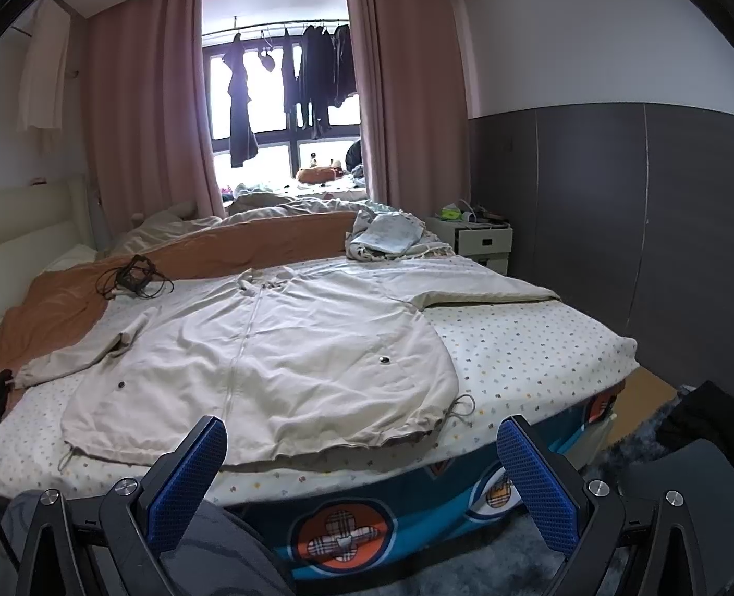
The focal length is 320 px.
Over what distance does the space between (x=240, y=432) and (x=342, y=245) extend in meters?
0.982

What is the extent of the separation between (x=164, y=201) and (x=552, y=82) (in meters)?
2.336

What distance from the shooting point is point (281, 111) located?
8.004 ft

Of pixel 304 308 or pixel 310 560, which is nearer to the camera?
pixel 310 560

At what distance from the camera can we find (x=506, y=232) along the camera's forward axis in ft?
5.879

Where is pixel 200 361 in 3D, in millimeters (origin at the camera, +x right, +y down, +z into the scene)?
(-286, 104, 491)

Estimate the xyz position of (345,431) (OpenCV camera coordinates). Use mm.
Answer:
(-24, 152, 346)

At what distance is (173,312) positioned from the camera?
77.0cm

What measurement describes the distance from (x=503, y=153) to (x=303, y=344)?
187.2 cm

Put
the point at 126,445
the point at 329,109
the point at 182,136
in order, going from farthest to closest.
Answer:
the point at 329,109 > the point at 182,136 > the point at 126,445

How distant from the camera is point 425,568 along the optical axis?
489 millimetres

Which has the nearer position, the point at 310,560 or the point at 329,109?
the point at 310,560

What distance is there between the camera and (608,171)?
108.1 cm

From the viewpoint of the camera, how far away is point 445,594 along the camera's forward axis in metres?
0.425

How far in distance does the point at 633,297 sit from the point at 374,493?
1.382 metres

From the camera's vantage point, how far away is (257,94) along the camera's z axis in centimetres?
215.3

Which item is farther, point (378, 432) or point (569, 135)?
point (569, 135)

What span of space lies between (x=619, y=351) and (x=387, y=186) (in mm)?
1677

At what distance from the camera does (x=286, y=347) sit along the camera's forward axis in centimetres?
54.7

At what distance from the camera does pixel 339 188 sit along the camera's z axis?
7.648 ft

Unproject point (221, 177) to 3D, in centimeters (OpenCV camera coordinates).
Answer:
(-120.6, -104.1, 238.3)

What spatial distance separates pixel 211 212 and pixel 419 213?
1309mm

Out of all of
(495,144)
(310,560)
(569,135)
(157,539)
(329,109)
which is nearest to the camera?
(157,539)
